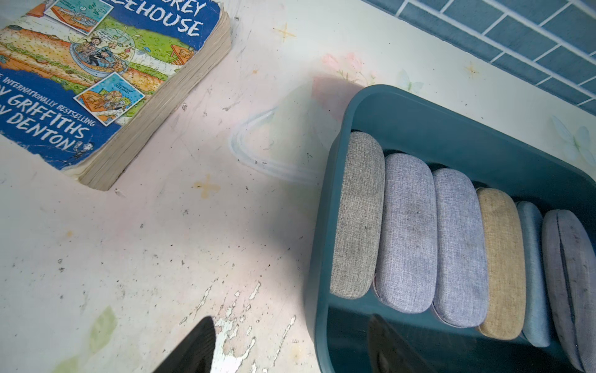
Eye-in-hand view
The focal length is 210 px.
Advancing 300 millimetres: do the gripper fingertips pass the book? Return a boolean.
True
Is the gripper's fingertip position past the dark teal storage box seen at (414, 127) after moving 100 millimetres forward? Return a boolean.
False
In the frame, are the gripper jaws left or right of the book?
Right
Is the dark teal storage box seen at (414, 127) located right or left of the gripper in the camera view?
Right
